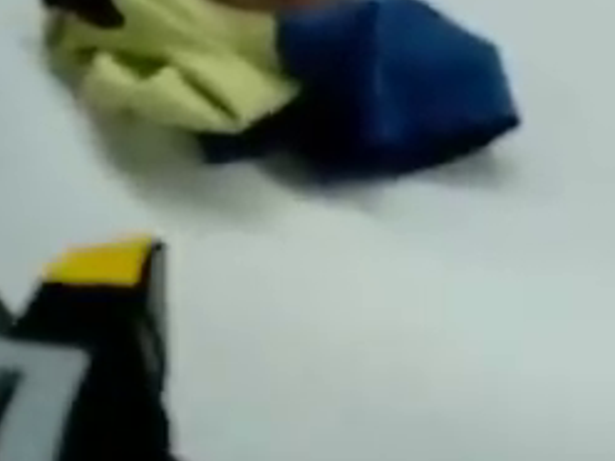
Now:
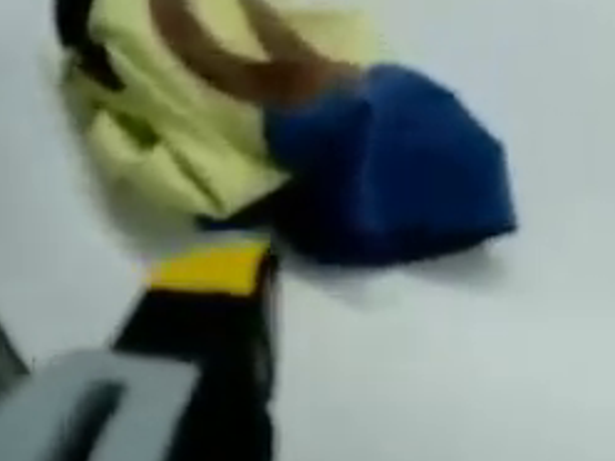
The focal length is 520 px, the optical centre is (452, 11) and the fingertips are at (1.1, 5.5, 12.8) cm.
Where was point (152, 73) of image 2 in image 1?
out of view
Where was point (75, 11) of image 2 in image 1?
out of view
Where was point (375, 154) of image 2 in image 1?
[386, 55]
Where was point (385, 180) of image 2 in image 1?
[393, 87]
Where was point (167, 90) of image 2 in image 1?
[175, 13]
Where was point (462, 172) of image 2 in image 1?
[466, 71]
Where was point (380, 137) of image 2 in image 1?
[389, 38]
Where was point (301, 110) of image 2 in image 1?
[310, 18]
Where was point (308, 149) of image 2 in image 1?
[318, 61]
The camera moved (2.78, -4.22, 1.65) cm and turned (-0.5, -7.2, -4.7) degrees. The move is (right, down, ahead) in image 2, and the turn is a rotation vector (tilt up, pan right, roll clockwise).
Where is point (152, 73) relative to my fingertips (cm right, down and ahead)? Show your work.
Match in image 1: out of view, so can't triangulate
Estimated depth ≈ 19.2 cm
Right of the camera ≈ -12.7 cm
Down from the camera ≈ 2.6 cm
Offset = (right, down, depth) - fingertips = (-12.7, 2.6, 19.2) - (1.1, 5.5, 12.8) = (-13.8, -2.9, 6.4) cm
Would the fingertips close on that exact spot? no
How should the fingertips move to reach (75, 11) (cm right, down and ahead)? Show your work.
Match in image 1: out of view, so can't triangulate
Estimated depth ≈ 23.5 cm
Right of the camera ≈ -21.1 cm
Down from the camera ≈ 0.0 cm
Offset = (right, down, depth) - fingertips = (-21.1, 0.0, 23.5) - (1.1, 5.5, 12.8) = (-22.2, -5.5, 10.7) cm
Would the fingertips close on that exact spot? no
